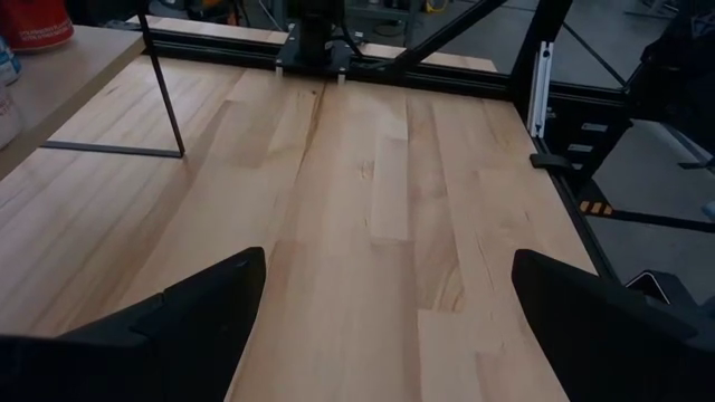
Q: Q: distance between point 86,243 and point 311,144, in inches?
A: My estimate is 10.6 in.
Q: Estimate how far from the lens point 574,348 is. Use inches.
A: Estimated at 3.2 in.
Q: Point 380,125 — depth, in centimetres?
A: Looks like 54.0 cm.
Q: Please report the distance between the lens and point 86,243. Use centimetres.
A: Approximately 33.7 cm.
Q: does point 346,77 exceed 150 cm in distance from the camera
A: No.
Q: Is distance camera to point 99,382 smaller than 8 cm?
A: Yes.
